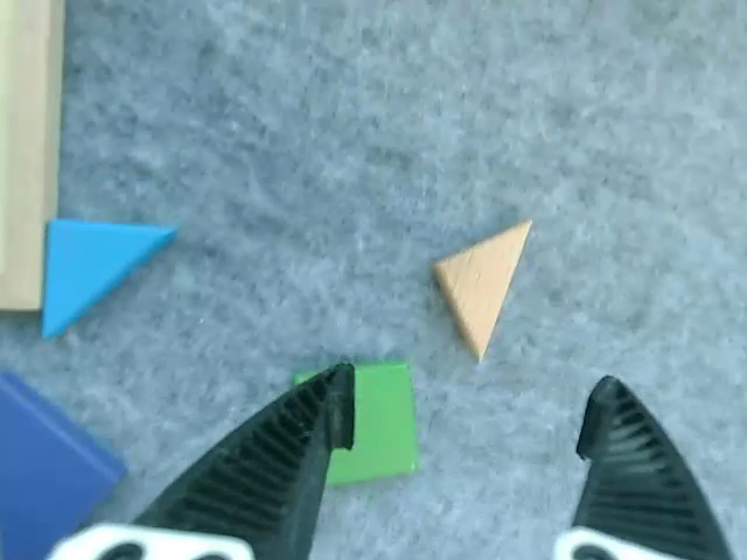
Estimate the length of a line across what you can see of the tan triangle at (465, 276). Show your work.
True size ≈ 2.5 cm
Edges: (433, 265), (507, 291)
Size in pixels = √((507 − 433)² + (291 − 265)²) = 78 px
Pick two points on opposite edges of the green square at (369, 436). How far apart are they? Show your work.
True size ≈ 3.6 cm
Edges: (364, 363), (373, 478)
Size in pixels = √((373 − 364)² + (478 − 363)²) = 115 px
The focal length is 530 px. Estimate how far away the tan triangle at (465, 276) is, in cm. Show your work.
Distance = focal length × true size / size in pixels = 530 × 2.5 / 78 = 17.0 cm
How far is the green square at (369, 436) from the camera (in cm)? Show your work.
Distance = focal length × true size / size in pixels = 530 × 3.6 / 115 = 16.6 cm
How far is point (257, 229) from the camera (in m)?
0.165
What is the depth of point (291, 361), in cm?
16.8
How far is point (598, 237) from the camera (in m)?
0.179
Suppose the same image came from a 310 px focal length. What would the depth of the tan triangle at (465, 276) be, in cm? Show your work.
Distance = focal length × true size / size in pixels = 310 × 2.5 / 78 = 9.9 cm
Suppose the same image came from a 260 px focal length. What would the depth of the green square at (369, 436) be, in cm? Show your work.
Distance = focal length × true size / size in pixels = 260 × 3.6 / 115 = 8.1 cm
